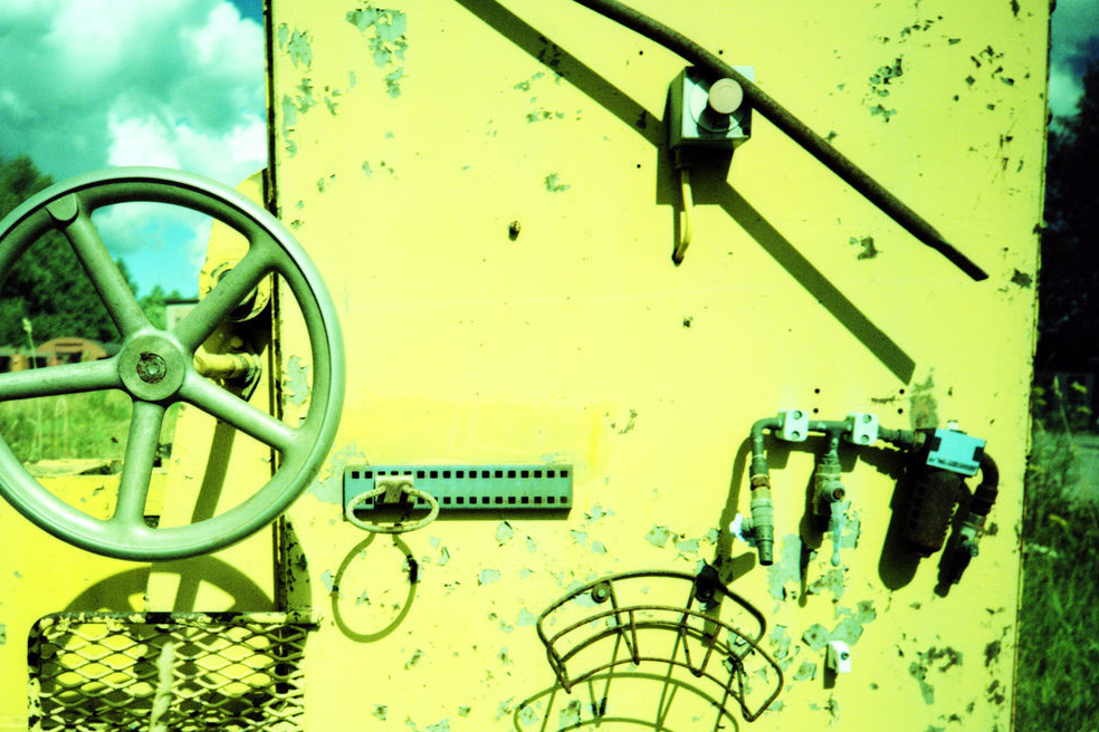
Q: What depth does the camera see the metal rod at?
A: 99.4 cm.
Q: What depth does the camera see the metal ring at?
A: 103.6 cm.
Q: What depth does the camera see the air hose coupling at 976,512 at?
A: 105.2 cm.
